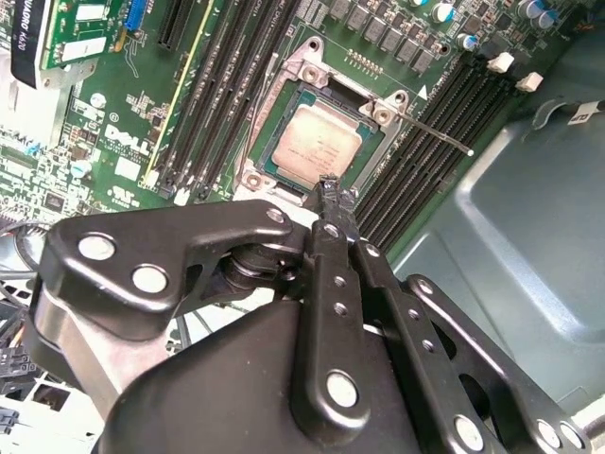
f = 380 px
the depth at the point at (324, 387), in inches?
about 2.4in

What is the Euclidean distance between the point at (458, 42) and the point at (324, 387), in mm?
about 196mm

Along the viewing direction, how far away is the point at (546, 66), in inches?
about 7.9in

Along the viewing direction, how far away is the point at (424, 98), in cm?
about 21.0cm

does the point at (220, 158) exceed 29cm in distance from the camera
no

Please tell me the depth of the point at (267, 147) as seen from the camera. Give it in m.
about 0.221m

